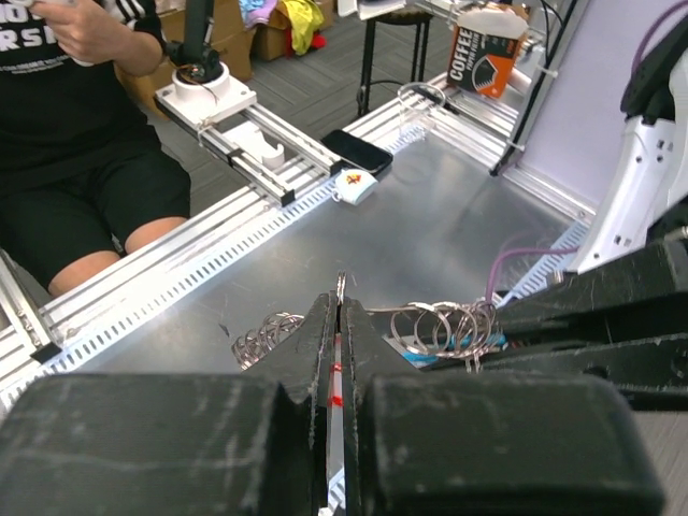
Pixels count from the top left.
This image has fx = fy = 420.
How far away from the viewer does pixel (531, 119) sit? Round it.
73 cm

How far back from the lens is pixel (633, 397)? Round it.
17 cm

What depth would a depth sensor at the camera report for pixel (205, 70)? Round it.
79 cm

Is pixel (364, 143) farther from the camera than pixel (572, 352), or is it the other way around?
pixel (364, 143)

Kindly provide the distance between pixel (531, 119) and pixel (205, 70). Round it.
60 cm

Estimate the camera's range to pixel (79, 129). Round it.
78 cm

What's the depth of pixel (272, 214) in this frame? Round it.
73 cm

